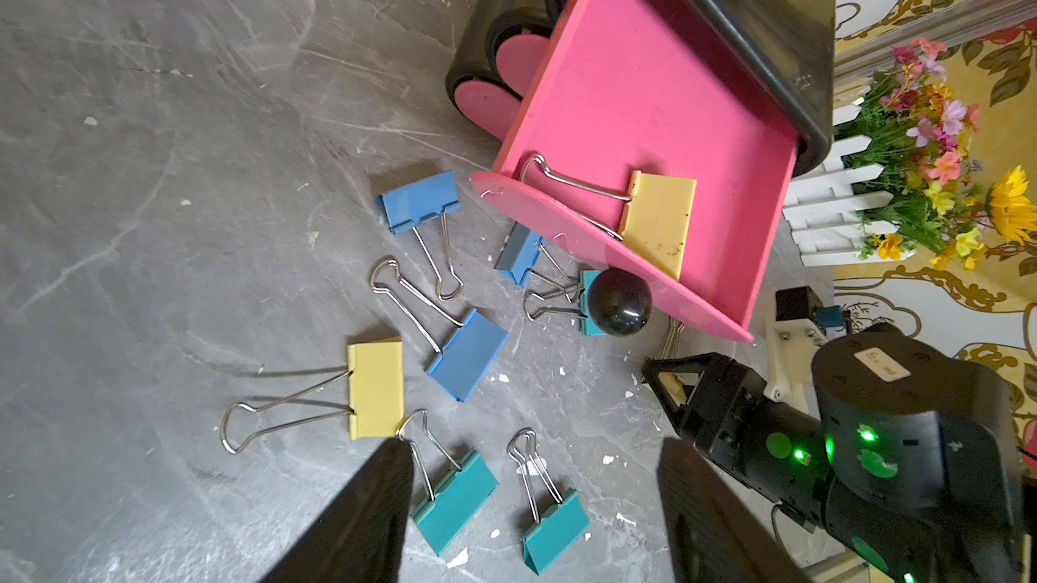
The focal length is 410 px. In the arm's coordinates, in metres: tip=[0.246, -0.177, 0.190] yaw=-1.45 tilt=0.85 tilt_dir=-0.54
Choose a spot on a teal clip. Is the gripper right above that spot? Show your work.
Teal clip: pixel (451, 504)
Going straight down, the gripper lands at: (358, 368)
Offset right in the picture ≈ 0.058 m
Offset up in the picture ≈ -0.081 m
Picture right, in the arm's axes = (cos(yaw), sin(yaw)) = (cos(-1.45), sin(-1.45)) = (0.121, -0.993)
Picture up, in the arm's axes = (-sin(yaw), cos(yaw)) = (0.993, 0.121)
Move = offset right × picture right + offset up × picture up = 0.058 × (0.121, -0.993) + (-0.081) × (0.993, 0.121) = (-0.073, -0.067) m
Target = tip + move = (0.246, -0.177) + (-0.073, -0.067) = (0.173, -0.244) m
Length of the move = √((-0.073)² + (-0.067)²) = 0.099 m
Lined up (within 0.02 m)? 0.099 ≥ 0.02, so no
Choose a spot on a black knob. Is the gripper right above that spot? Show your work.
Black knob: pixel (618, 293)
Going straight down, the gripper lands at: (358, 368)
Offset right in the picture ≈ 0.083 m
Offset up in the picture ≈ 0.038 m
Picture right, in the arm's axes = (cos(yaw), sin(yaw)) = (cos(-1.45), sin(-1.45)) = (0.121, -0.993)
Picture up, in the arm's axes = (-sin(yaw), cos(yaw)) = (0.993, 0.121)
Move = offset right × picture right + offset up × picture up = 0.083 × (0.121, -0.993) + 0.038 × (0.993, 0.121) = (0.048, -0.078) m
Target = tip + move = (0.246, -0.177) + (0.048, -0.078) = (0.294, -0.255) m
Length of the move = √(0.048² + (-0.078)²) = 0.092 m
Lined up (within 0.02 m)? 0.092 ≥ 0.02, so no
